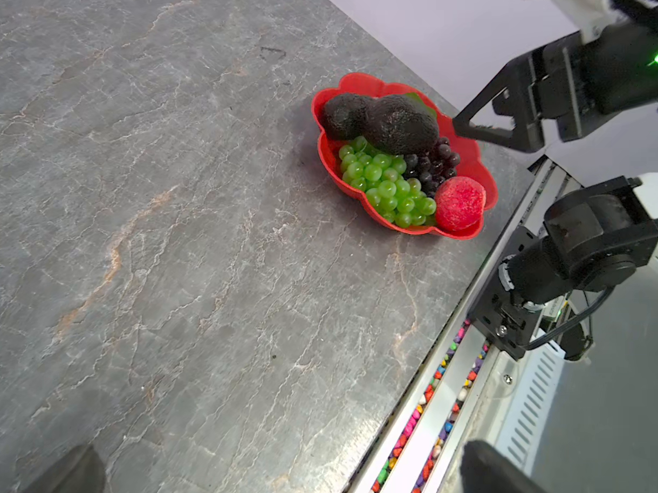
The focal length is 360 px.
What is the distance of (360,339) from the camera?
366 millimetres

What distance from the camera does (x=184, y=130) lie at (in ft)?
1.33

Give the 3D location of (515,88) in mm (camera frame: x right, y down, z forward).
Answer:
(135, -109, 300)

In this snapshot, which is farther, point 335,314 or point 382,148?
point 382,148

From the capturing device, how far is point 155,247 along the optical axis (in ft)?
1.05

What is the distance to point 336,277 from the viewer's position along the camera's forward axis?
39.0 cm

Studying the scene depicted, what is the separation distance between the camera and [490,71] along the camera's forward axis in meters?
0.66

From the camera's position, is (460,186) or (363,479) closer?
(363,479)

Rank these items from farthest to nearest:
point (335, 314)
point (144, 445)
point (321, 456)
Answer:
point (335, 314) → point (321, 456) → point (144, 445)

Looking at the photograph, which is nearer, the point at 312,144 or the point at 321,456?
the point at 321,456

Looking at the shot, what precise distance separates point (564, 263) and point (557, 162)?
0.38m

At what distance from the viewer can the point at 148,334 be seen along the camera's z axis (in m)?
0.28

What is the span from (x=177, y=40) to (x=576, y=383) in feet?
2.09

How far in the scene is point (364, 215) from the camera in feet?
1.49

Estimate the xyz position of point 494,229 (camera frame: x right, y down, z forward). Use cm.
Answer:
(22.2, -2.0, 54.6)

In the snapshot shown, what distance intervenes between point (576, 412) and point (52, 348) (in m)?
0.52

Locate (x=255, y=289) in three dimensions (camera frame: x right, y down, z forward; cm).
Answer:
(-7.2, 3.9, 34.4)

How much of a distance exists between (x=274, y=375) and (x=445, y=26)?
2.011ft

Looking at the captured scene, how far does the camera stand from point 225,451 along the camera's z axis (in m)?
0.27

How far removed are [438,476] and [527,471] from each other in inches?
3.91

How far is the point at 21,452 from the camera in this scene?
8.27 inches

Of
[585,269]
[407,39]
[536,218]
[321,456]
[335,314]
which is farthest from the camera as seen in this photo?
[407,39]

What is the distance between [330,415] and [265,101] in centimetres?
37.5
